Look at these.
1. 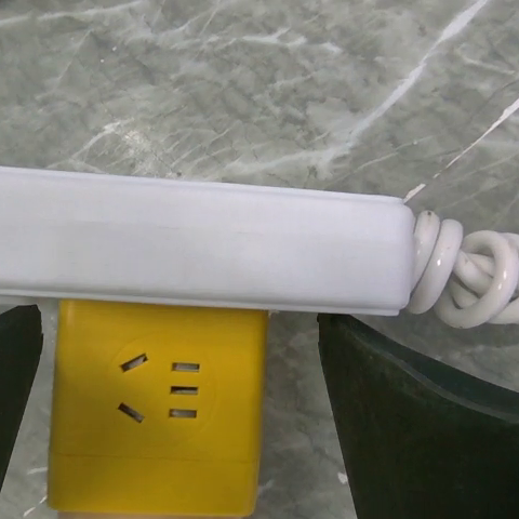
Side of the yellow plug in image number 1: left.
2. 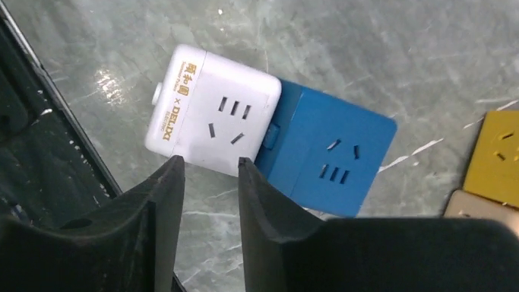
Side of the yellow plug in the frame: right.
